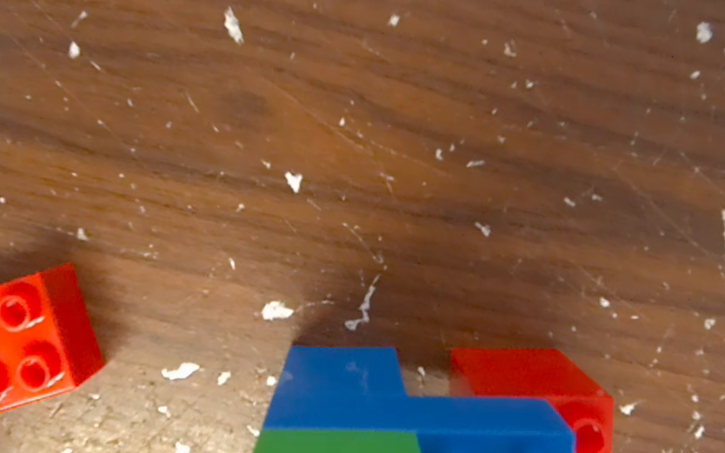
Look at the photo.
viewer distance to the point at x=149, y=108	166 mm
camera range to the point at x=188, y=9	164 mm
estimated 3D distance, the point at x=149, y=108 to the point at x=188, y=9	28 mm
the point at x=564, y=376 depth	155 mm
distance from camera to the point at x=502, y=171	170 mm
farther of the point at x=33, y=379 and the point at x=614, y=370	The point at x=614, y=370
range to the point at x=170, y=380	172 mm
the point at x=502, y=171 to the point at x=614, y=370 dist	63 mm
